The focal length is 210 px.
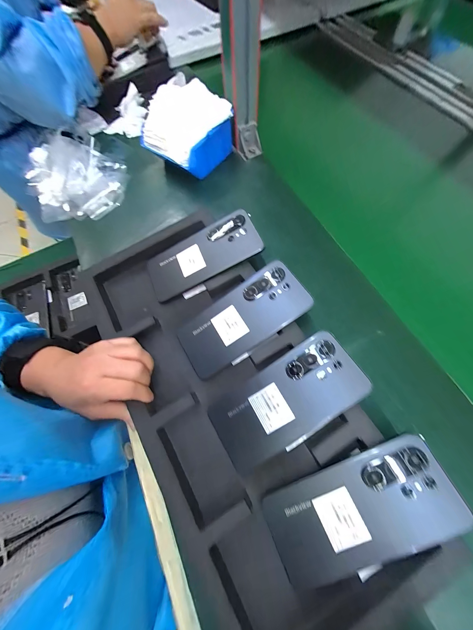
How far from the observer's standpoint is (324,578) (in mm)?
191

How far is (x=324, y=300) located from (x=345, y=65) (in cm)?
102.2

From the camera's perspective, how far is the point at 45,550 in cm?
14.4

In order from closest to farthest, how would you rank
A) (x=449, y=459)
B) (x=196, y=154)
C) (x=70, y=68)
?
1. (x=449, y=459)
2. (x=196, y=154)
3. (x=70, y=68)

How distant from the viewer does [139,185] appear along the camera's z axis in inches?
17.00

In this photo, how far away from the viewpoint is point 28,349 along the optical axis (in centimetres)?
24.6

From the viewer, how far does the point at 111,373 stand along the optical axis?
8.63 inches

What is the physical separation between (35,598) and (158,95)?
1.942 feet

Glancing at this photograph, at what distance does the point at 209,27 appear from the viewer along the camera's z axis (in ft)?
2.09

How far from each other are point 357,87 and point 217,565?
1.38 meters

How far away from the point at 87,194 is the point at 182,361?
389mm

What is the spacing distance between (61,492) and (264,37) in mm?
1043

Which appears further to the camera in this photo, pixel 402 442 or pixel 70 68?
pixel 70 68

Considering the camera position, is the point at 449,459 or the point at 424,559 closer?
the point at 424,559

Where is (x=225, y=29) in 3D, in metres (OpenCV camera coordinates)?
(-0.015, -0.400, 0.297)

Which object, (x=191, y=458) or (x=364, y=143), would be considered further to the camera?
(x=364, y=143)

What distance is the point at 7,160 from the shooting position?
0.58 metres

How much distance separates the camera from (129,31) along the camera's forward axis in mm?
594

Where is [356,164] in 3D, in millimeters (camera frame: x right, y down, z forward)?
(631, -790, 1112)

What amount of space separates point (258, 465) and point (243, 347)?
127mm

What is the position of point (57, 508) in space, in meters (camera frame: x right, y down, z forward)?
(-0.136, 0.147, 0.161)

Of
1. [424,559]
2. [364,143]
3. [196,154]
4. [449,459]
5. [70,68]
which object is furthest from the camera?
[364,143]

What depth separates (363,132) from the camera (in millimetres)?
966
